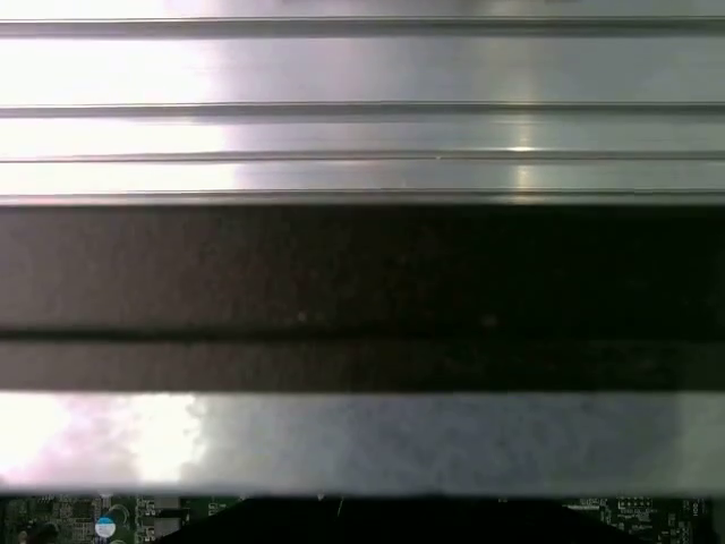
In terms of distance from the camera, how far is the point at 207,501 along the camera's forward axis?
0.176m

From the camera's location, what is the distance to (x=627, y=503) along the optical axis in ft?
0.573

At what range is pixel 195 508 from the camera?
175 mm

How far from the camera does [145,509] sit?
175mm

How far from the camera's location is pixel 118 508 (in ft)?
0.569

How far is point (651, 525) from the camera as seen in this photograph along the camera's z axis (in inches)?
6.87
